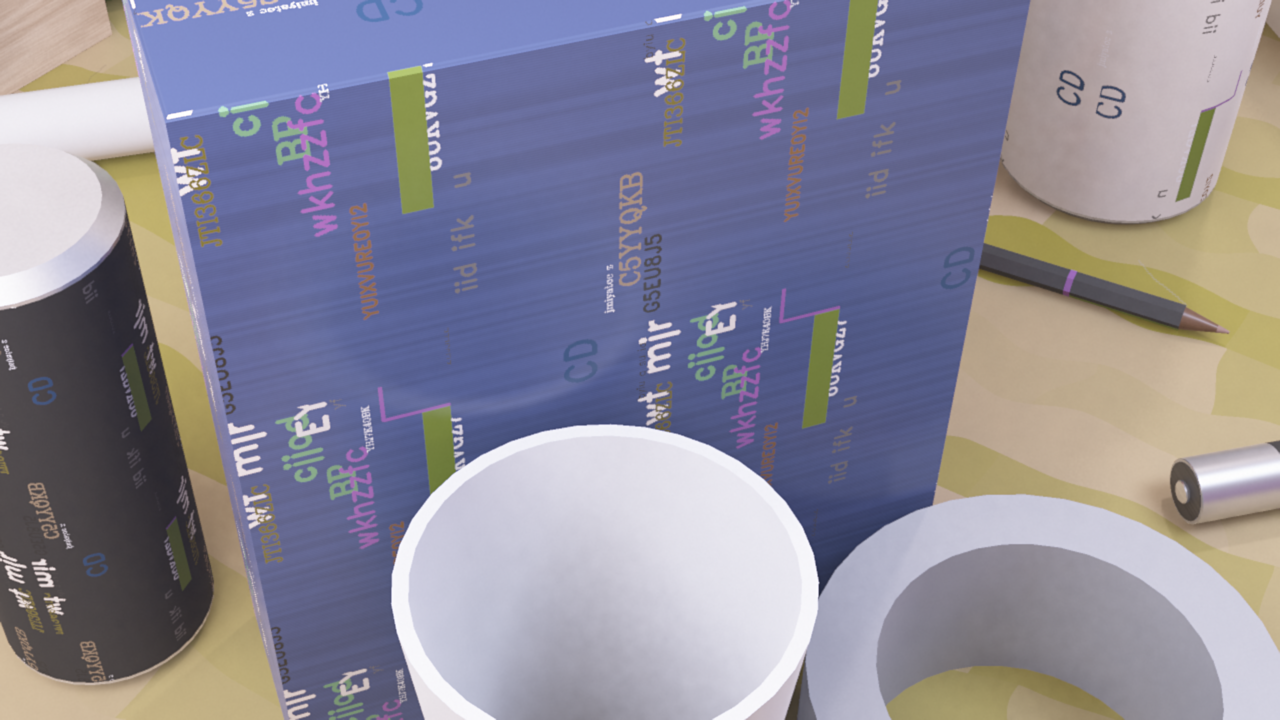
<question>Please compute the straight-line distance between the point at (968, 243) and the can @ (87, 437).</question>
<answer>approx. 19.4 centimetres</answer>
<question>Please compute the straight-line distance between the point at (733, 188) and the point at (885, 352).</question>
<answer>approx. 6.8 centimetres</answer>
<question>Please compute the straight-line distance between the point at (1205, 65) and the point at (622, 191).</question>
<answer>approx. 27.5 centimetres</answer>
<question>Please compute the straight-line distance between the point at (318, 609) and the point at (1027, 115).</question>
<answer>approx. 30.4 centimetres</answer>
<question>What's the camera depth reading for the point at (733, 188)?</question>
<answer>approx. 34.3 centimetres</answer>
